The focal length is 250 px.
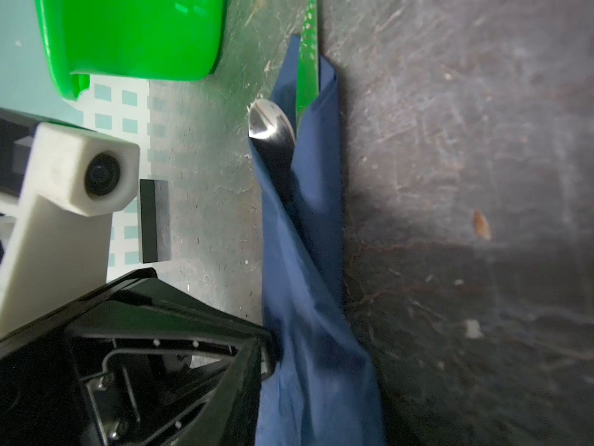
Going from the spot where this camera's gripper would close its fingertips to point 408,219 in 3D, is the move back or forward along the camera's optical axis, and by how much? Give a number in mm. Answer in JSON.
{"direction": "back", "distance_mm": 20}

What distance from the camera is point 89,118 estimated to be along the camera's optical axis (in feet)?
1.813

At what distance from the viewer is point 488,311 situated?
61 mm

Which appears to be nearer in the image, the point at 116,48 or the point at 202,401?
the point at 202,401

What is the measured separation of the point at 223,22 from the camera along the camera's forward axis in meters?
0.187

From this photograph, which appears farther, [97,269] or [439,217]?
[97,269]

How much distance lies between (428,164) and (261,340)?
90 millimetres

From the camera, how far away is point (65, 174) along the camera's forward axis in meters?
0.096

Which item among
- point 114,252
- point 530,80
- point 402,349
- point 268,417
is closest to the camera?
point 530,80

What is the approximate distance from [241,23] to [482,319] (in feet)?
0.644

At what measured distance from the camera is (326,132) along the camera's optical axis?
0.293ft

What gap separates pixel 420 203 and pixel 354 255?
1.21 inches

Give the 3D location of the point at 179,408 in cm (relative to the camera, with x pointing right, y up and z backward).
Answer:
(-5.2, -7.6, -11.3)

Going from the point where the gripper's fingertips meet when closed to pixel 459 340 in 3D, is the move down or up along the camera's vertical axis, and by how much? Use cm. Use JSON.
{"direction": "up", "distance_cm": 1.8}

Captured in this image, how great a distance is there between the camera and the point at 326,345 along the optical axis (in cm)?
8.9

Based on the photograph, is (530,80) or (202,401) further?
(202,401)

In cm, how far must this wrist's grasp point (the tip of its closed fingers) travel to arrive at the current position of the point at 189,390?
6.4

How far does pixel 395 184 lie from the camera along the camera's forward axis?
0.079 m

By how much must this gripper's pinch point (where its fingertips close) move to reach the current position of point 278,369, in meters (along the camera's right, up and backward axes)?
(-0.009, -0.018, -0.025)

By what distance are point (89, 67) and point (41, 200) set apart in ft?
0.316

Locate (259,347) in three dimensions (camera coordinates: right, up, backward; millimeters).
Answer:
(-14, -44, -97)

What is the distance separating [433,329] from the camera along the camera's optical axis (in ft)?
0.234

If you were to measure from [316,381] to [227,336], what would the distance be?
4.0 cm

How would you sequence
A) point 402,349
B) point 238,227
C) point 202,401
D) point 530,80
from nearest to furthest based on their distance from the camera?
point 530,80 → point 402,349 → point 202,401 → point 238,227

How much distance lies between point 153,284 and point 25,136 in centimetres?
7.8

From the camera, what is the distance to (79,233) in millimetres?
115

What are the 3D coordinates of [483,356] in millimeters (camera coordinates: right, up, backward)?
(46, -31, -62)
